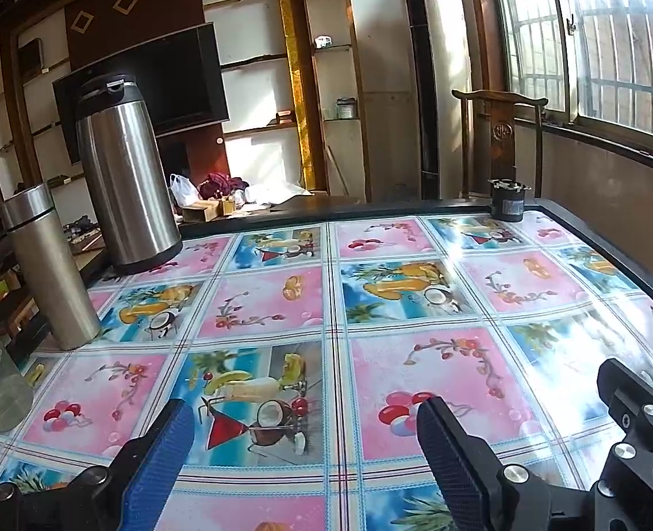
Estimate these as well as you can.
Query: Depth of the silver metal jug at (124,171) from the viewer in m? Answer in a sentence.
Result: The distance from the camera to the silver metal jug at (124,171) comes out to 0.44 meters.
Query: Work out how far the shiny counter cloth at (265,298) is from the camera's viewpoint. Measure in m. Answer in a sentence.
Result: The camera is separated from the shiny counter cloth at (265,298) by 0.38 meters.
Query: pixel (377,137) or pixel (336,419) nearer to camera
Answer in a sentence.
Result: Checking pixel (377,137) against pixel (336,419), the one with less depth is pixel (336,419).
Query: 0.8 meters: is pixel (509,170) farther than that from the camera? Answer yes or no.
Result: yes
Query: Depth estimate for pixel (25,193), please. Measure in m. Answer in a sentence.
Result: Measured from the camera, pixel (25,193) is 0.26 meters away.
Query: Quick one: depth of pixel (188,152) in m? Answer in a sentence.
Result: From where the picture was taken, pixel (188,152) is about 2.24 meters away.
